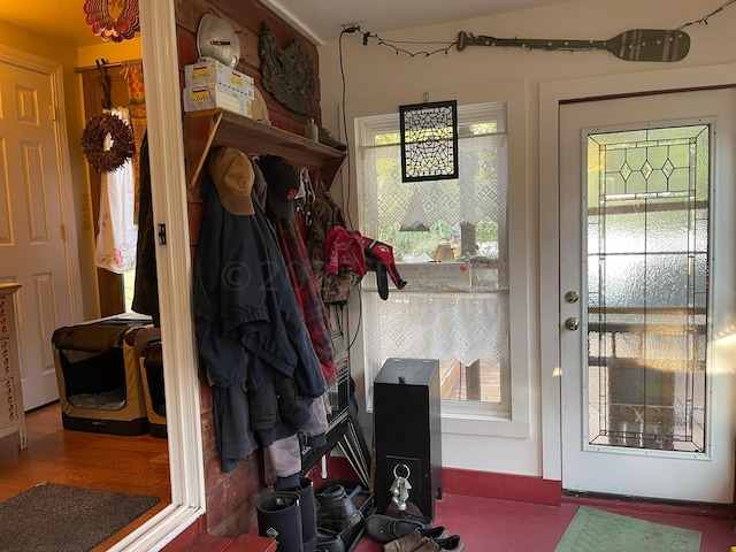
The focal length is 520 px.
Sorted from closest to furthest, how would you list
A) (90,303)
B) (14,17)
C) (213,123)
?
(213,123) < (14,17) < (90,303)

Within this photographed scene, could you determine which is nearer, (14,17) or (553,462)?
(553,462)

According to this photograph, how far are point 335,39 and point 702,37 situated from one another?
1682 millimetres

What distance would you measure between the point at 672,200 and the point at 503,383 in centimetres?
117

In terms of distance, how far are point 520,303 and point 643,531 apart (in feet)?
3.68

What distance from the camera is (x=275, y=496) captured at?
197cm

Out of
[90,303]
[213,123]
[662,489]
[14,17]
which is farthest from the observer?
[90,303]

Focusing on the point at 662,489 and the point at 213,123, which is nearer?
the point at 213,123

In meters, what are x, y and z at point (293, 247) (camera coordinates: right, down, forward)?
(-0.29, -0.11, 2.07)

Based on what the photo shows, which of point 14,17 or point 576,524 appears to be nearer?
point 576,524

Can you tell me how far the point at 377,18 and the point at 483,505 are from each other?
2404 millimetres

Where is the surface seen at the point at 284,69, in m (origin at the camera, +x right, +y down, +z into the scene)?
(-0.38, -0.93, 2.36)

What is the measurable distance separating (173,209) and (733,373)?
2.47 meters

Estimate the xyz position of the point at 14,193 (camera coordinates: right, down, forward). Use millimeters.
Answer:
(-2208, -513, 3258)

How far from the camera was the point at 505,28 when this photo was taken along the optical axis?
247cm

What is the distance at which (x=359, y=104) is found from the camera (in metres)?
2.69

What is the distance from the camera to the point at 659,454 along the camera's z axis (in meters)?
2.46

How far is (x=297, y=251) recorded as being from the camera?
2068 mm

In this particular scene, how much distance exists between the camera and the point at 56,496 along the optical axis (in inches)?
86.0

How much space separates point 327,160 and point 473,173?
2.45 ft

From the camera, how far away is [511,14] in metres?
2.45

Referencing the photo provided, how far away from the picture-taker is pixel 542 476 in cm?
256

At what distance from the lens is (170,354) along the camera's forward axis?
1.76 metres
